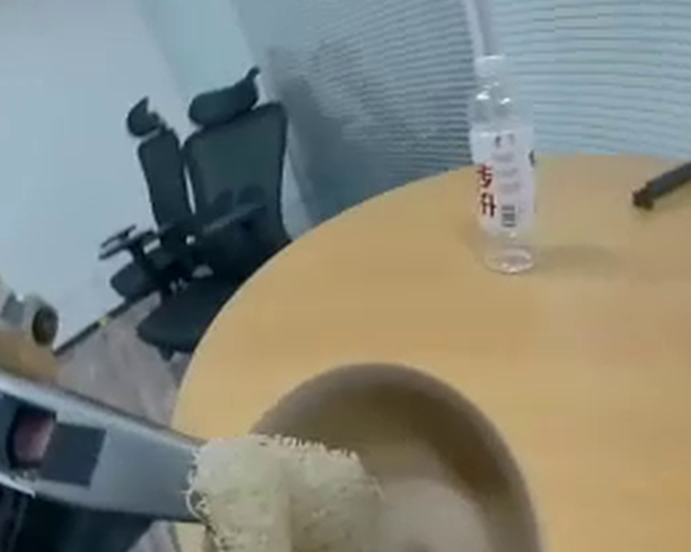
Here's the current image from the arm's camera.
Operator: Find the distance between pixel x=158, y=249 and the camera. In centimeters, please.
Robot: Around 185.2 cm.
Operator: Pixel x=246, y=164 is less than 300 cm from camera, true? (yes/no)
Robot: Yes.
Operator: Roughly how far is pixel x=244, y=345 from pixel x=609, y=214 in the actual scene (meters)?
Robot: Best guess: 0.535 m.
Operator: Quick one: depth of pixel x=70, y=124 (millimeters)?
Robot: It's about 2215 mm away.
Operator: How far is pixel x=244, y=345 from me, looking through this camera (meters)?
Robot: About 0.495 m from the camera.
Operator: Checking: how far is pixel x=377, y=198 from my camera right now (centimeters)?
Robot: That's 86.6 cm.
